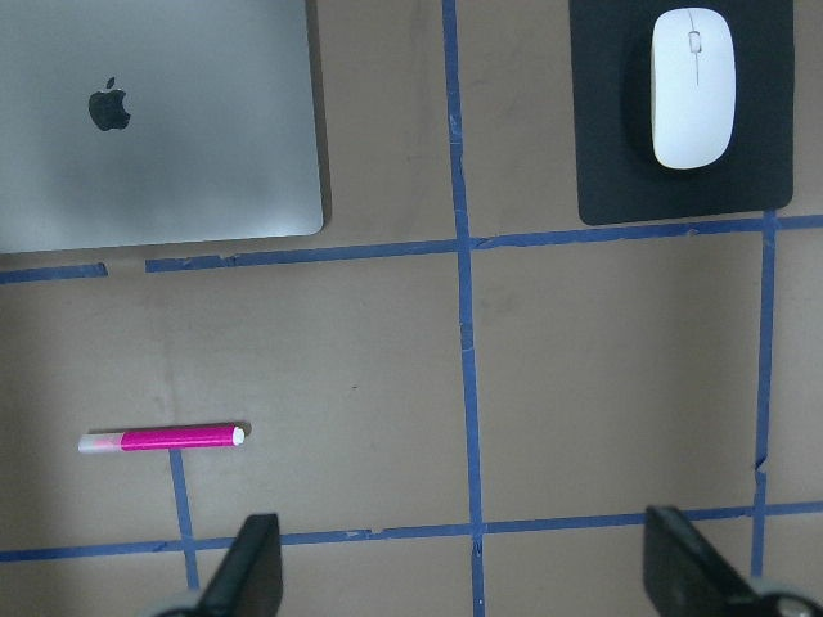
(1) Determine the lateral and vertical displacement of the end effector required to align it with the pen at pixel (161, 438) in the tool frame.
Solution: Move the gripper 21.8 centimeters to the left and 8.4 centimeters down.
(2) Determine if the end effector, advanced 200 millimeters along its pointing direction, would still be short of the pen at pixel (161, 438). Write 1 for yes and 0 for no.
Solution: 1
